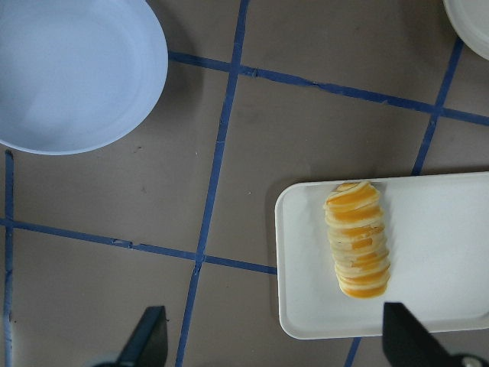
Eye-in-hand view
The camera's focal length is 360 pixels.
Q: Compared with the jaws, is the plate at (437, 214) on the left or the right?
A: right
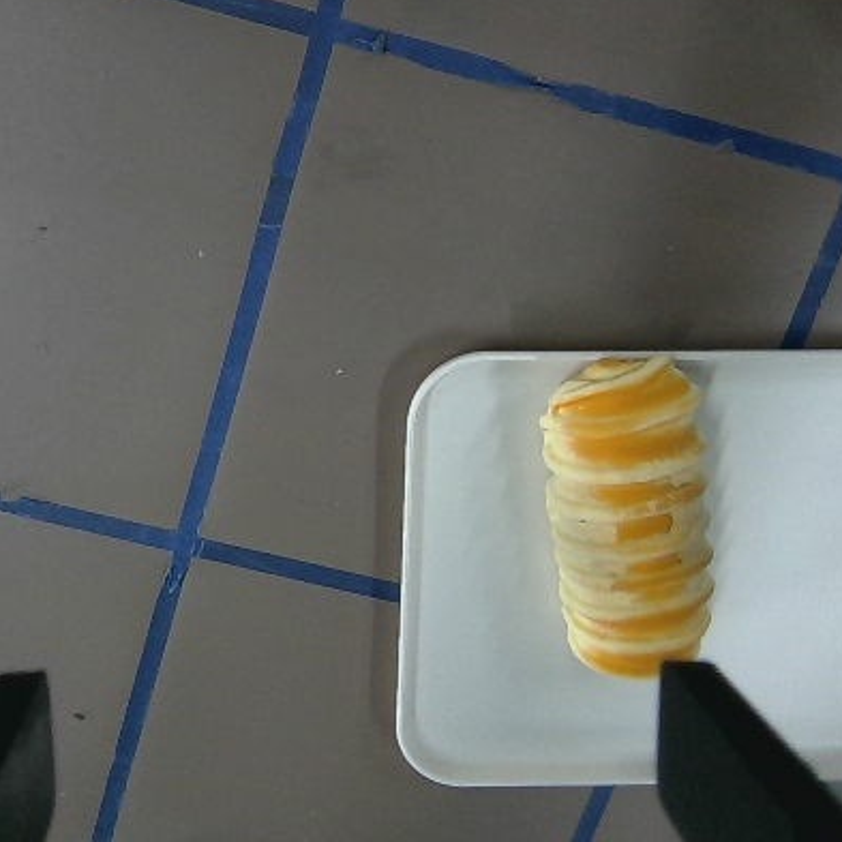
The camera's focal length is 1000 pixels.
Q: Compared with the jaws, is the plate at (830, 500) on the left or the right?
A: right
